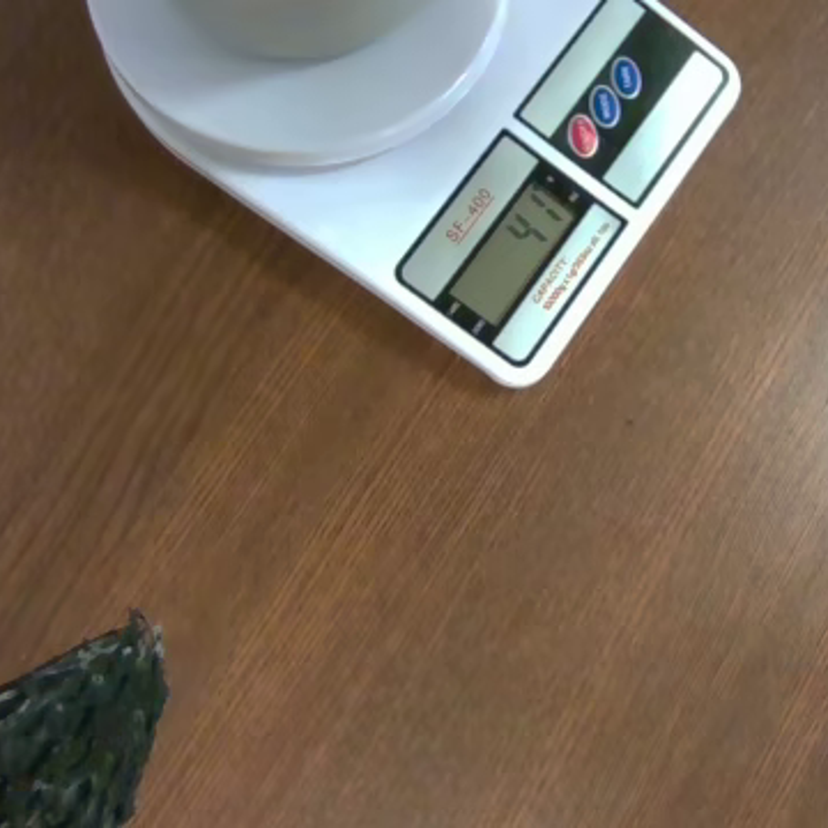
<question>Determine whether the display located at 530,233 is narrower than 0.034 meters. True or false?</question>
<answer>true</answer>
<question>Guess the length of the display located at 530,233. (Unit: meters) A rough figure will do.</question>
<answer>0.05 meters</answer>
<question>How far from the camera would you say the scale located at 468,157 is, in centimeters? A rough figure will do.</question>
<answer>26 centimeters</answer>
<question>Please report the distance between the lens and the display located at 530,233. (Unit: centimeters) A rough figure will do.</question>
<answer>26 centimeters</answer>
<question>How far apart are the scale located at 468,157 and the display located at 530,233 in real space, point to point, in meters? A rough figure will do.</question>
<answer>0.03 meters</answer>
